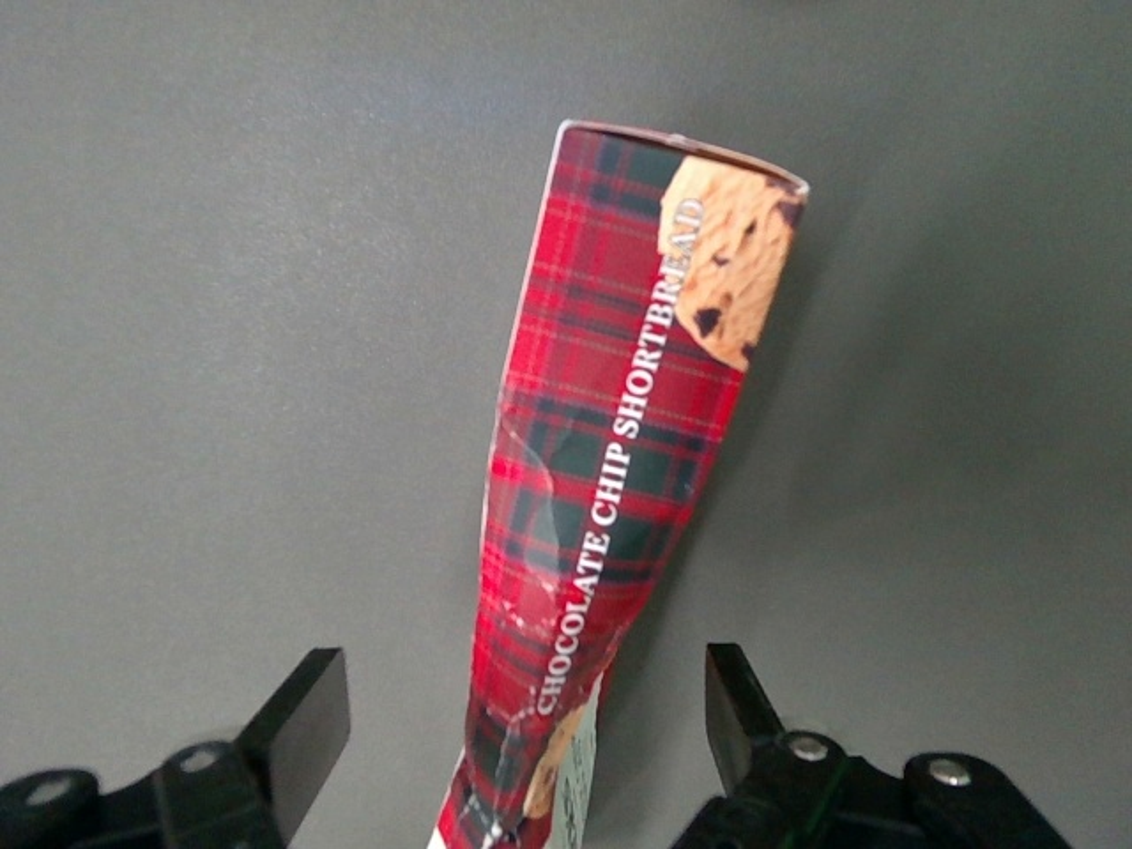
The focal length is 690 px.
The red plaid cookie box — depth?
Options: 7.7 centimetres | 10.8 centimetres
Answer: 10.8 centimetres
